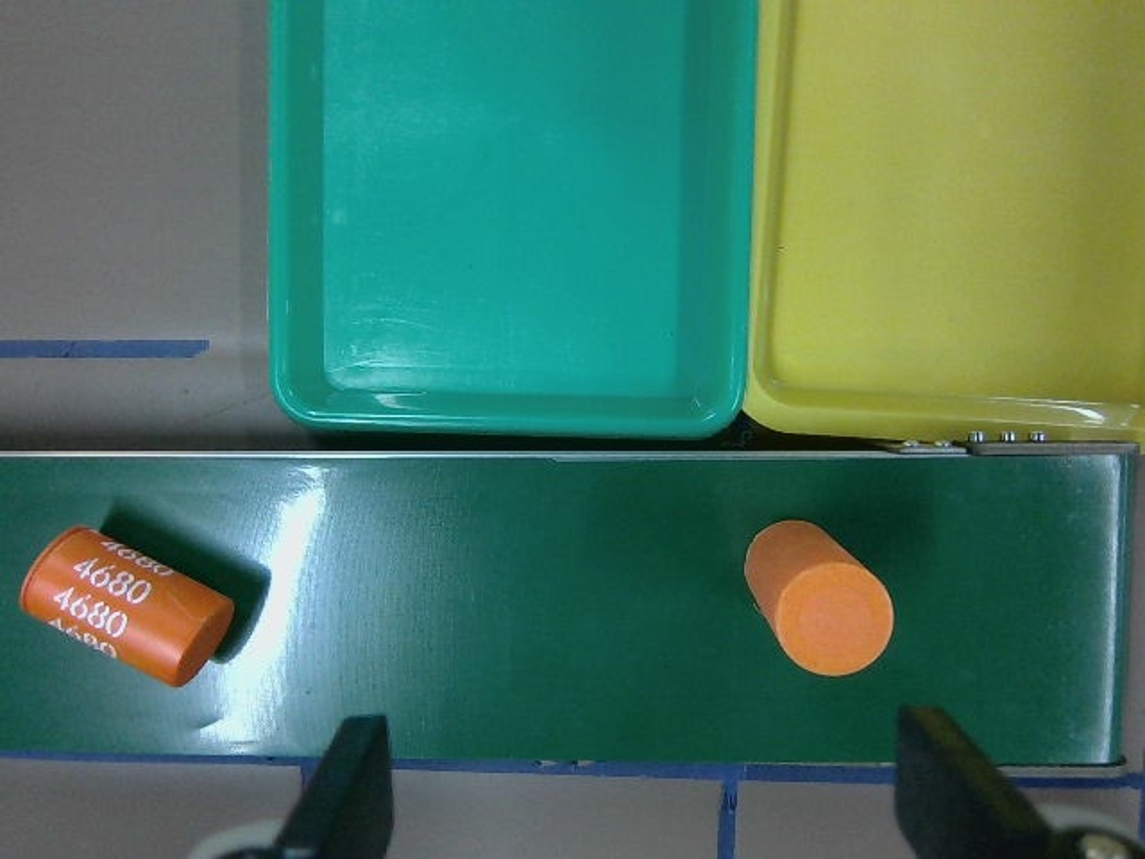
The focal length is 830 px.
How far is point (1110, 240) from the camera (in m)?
0.443
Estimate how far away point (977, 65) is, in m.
0.439
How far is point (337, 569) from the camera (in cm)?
40.5
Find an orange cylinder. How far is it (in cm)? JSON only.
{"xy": [93, 589], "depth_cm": 38.2}
